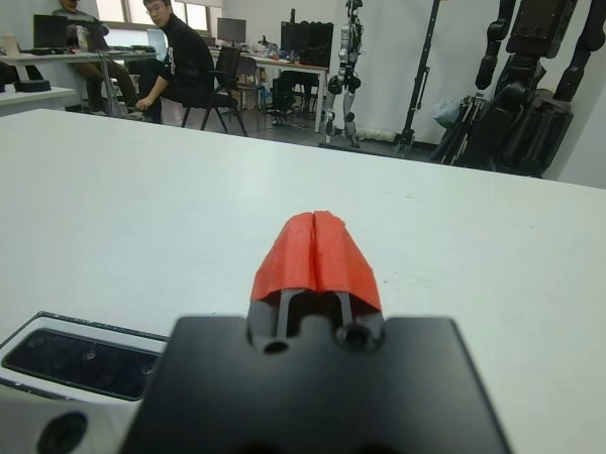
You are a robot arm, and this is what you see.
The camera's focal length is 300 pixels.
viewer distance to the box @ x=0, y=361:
161 mm
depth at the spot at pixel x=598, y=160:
2226 mm
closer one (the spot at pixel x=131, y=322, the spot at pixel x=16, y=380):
the spot at pixel x=16, y=380
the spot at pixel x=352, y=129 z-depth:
3674 mm
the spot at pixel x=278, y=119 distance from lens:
4517 mm
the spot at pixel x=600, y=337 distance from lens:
224 mm
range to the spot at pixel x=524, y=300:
260 mm
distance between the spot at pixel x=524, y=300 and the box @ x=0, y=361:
380 mm
